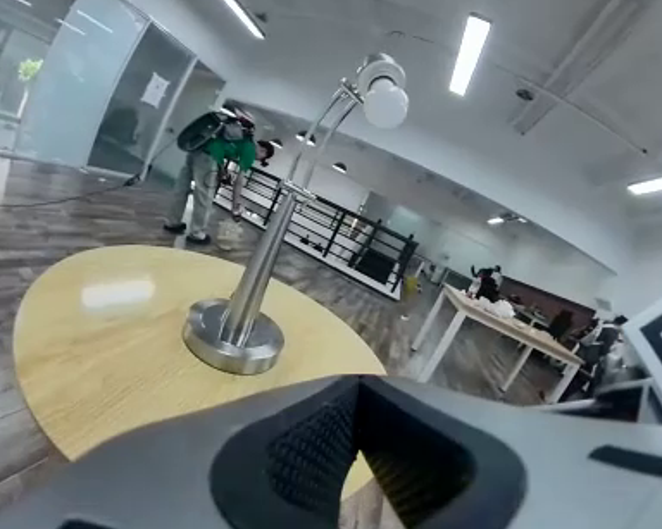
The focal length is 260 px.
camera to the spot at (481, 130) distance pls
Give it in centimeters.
about 342.9cm
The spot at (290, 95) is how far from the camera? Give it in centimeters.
about 436.3cm
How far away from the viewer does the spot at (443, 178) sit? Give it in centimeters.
about 379.5cm
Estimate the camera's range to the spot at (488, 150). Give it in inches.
about 136.1in
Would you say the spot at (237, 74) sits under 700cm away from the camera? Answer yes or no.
yes
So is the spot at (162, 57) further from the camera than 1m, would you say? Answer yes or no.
yes
